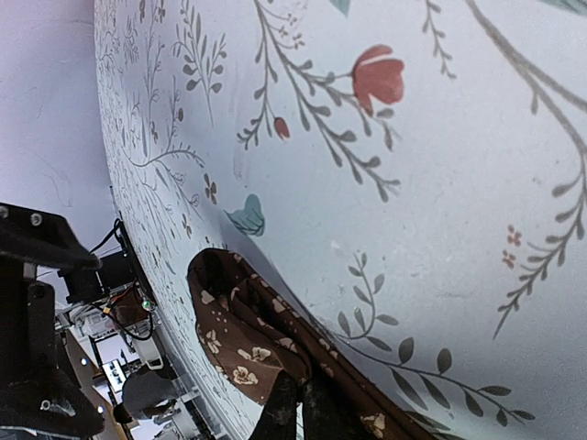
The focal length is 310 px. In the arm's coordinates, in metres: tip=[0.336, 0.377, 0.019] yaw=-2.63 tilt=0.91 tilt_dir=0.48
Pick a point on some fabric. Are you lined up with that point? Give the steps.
Fabric: pixel (238, 339)
Where the gripper would land if it went straight down: (314, 367)
Gap right in the image ~ -0.014 m
Gap up in the image ~ 0.014 m
Image right, in the arm's axes = (cos(yaw), sin(yaw)) = (cos(-2.63), sin(-2.63)) = (-0.872, -0.490)
Image up, in the arm's axes = (-sin(yaw), cos(yaw)) = (0.490, -0.872)
Move = gap right * image right + gap up * image up = -0.014 * (-0.872, -0.490) + 0.014 * (0.490, -0.872) = (0.019, -0.005) m
Target = tip + move = (0.336, 0.377) + (0.019, -0.005) = (0.355, 0.372) m
Distance to move = sqrt(0.019**2 + (-0.005)**2) = 0.01965 m
Lined up (within 0.02 m)? 0.01965 < 0.02, so yes
